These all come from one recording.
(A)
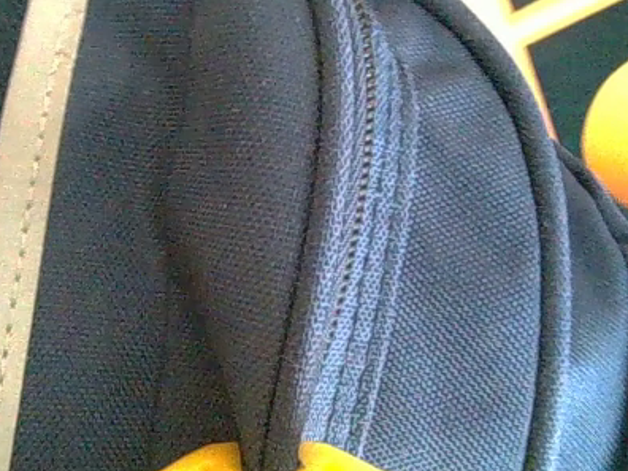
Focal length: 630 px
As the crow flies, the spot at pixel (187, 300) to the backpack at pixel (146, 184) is 19 mm.
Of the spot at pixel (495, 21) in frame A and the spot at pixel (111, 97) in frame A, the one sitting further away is the spot at pixel (495, 21) in frame A.
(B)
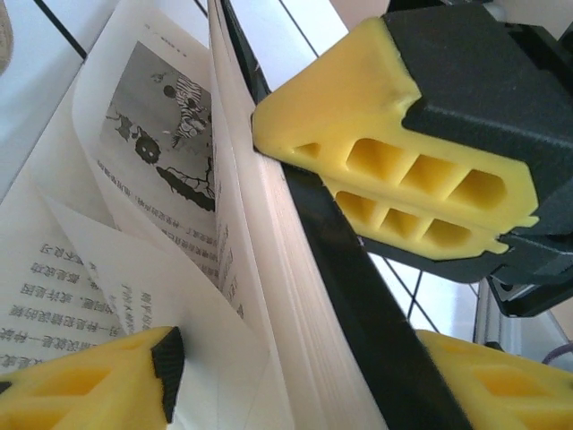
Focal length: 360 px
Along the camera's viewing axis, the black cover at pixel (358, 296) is 63 mm out.
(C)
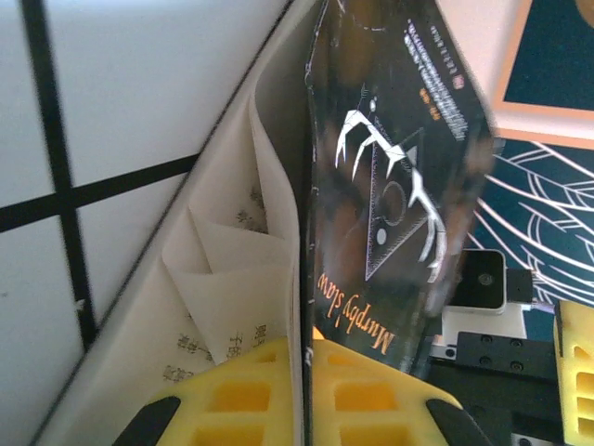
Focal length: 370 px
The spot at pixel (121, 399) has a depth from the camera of 83 mm.
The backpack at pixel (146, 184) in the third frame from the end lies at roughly 94 mm from the camera.
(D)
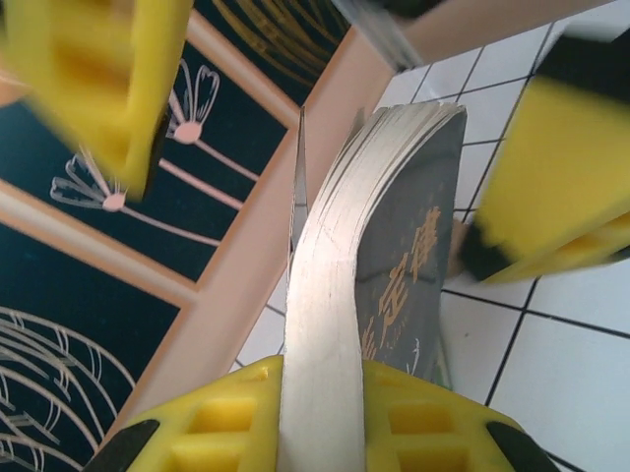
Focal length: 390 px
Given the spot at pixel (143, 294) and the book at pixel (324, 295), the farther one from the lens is the spot at pixel (143, 294).
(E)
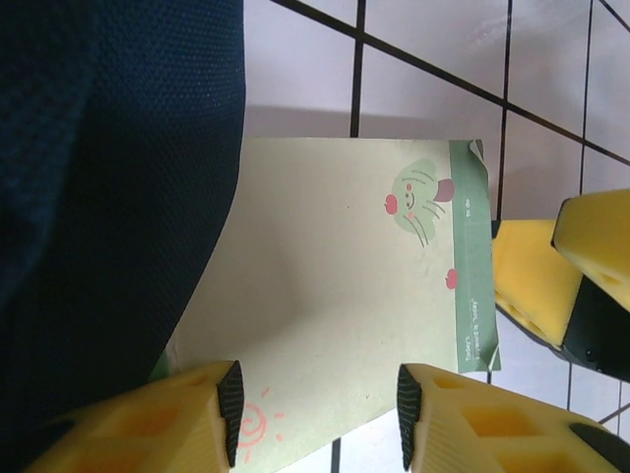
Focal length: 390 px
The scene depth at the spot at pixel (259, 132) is 117 mm.
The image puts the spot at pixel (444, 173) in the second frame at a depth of 76 mm.
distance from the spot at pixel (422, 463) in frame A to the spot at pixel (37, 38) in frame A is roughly 89 mm
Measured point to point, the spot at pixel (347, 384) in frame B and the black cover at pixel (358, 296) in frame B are 15 mm apart.
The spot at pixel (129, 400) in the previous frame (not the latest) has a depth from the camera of 573 mm.
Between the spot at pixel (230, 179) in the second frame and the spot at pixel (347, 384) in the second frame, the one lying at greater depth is the spot at pixel (230, 179) in the second frame.
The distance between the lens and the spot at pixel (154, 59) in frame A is 96 mm.
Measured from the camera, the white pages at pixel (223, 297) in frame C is 93 mm away.
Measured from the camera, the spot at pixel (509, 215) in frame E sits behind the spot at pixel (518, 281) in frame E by 40 mm.
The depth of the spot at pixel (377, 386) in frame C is 71 mm.
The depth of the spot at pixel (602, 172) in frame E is 277 mm.
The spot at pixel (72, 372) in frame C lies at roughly 76 mm from the camera.
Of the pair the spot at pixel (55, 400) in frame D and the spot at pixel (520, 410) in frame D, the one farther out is the spot at pixel (55, 400) in frame D.
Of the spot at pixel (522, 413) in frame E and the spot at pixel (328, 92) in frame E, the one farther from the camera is the spot at pixel (328, 92) in frame E.
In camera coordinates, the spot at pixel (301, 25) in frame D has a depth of 680 mm.
